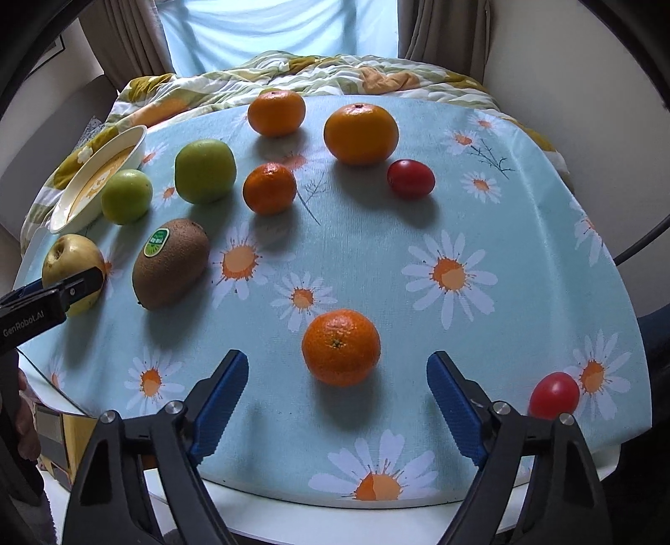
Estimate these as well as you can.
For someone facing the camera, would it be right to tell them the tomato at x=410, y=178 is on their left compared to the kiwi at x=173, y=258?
Yes.
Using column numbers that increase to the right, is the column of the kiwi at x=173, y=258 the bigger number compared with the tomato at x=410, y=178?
No.
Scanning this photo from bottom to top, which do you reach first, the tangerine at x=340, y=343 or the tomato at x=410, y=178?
The tangerine.
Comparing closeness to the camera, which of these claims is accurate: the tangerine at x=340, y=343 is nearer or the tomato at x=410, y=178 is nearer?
The tangerine is nearer.
